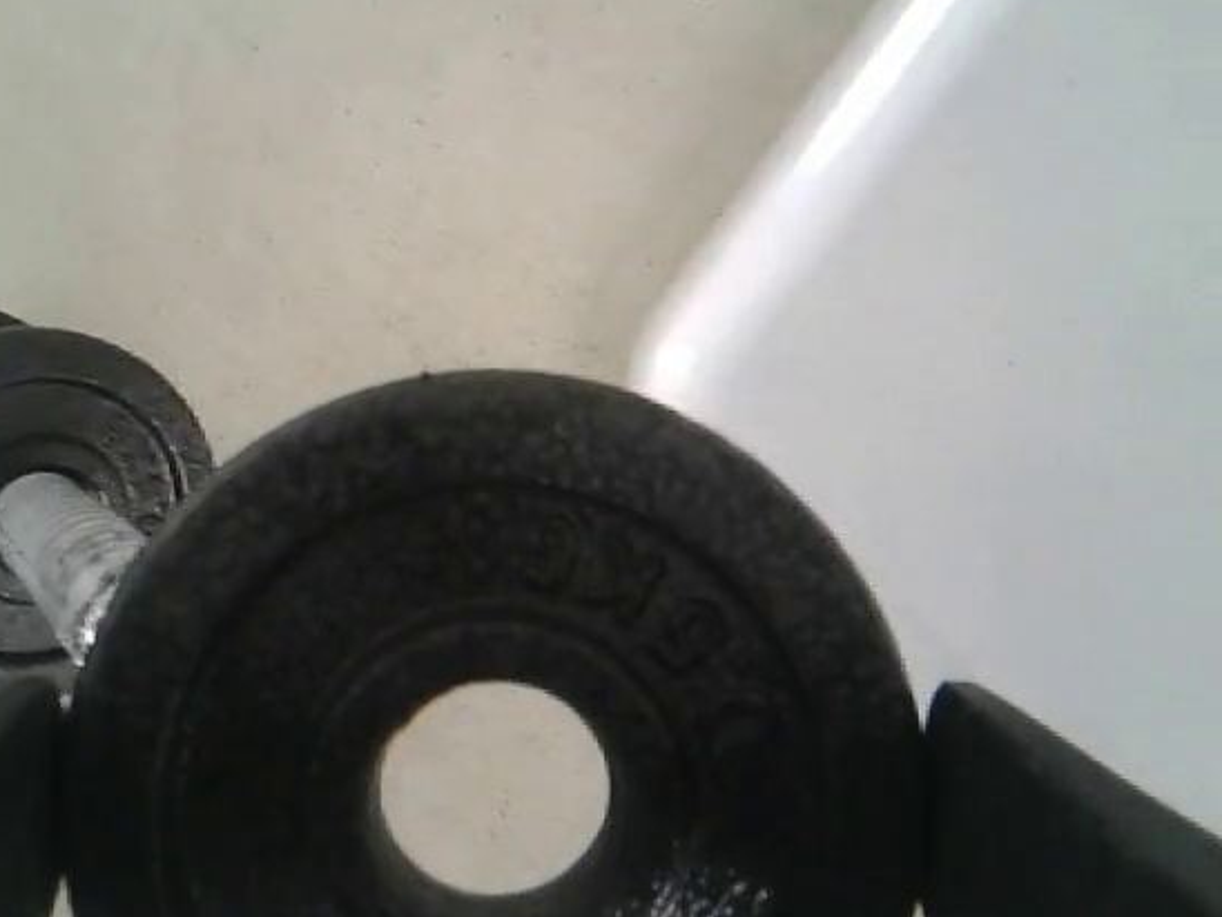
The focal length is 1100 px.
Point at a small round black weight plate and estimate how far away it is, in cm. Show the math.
Position in the image: (435, 534)
Endpoints: (74, 709), (913, 709)
Apparent size = 913 - 74 = 839 px
Real size ≈ 7.2 cm
Depth = focal length * real size / apparent size = 1100 * 7.2 / 839 = 9.4 cm
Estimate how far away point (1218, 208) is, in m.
0.197
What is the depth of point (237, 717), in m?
0.094
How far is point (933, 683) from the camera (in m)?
0.221
